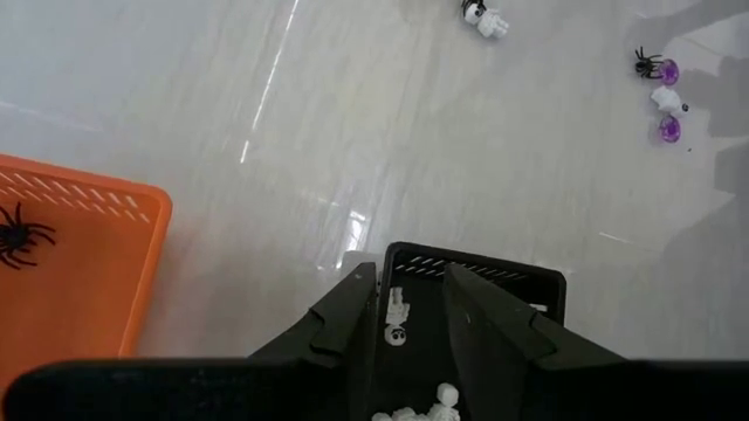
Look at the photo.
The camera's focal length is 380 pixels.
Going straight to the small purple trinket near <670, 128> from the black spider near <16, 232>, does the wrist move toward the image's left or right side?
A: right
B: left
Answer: A: right
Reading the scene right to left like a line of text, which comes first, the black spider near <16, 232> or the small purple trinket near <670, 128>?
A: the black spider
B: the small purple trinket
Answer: B: the small purple trinket
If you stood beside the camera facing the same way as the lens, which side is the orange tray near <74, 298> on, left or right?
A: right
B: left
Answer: B: left
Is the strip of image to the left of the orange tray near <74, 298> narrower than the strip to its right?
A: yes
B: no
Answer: A: yes
